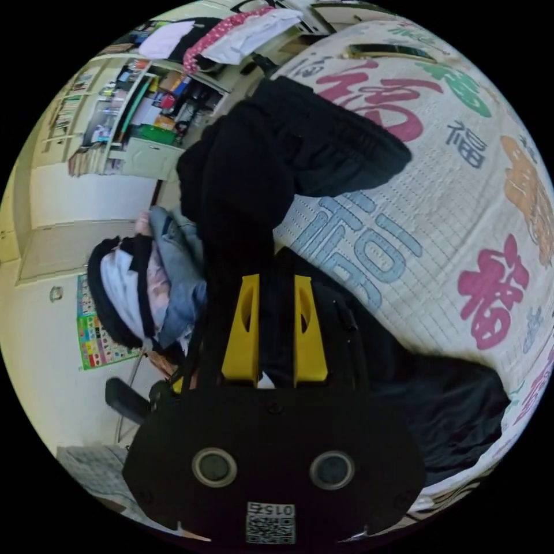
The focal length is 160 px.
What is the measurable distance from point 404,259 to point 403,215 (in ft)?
0.16

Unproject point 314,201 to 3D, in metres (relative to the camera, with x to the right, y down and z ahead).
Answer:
(0.046, -0.104, 0.193)

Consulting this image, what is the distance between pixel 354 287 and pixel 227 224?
17.1 cm

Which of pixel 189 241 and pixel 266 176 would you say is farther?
pixel 189 241

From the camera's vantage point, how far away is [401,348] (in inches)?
6.01

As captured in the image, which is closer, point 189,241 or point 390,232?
point 390,232

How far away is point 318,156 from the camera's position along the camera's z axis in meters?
0.12

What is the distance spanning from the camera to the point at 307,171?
5.46 inches

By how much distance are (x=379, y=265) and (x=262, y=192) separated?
15.2cm

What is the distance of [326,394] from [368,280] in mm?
155

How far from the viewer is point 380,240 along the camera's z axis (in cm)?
15.7

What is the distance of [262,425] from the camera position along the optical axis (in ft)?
0.13

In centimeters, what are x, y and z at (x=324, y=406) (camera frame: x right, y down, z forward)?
(1.5, 4.2, 4.4)

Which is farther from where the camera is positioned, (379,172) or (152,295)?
(152,295)

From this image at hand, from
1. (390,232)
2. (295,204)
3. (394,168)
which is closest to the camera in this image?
(394,168)

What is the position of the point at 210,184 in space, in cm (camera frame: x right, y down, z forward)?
(-7.9, -11.3, 16.1)

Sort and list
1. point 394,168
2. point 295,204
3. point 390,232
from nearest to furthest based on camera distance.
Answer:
point 394,168 < point 390,232 < point 295,204

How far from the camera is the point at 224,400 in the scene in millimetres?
45

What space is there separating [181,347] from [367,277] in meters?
0.49

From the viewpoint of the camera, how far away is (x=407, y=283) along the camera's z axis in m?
0.14

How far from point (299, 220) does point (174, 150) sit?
191.0cm

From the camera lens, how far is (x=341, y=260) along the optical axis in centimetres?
18.5

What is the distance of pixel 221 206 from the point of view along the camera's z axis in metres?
0.17
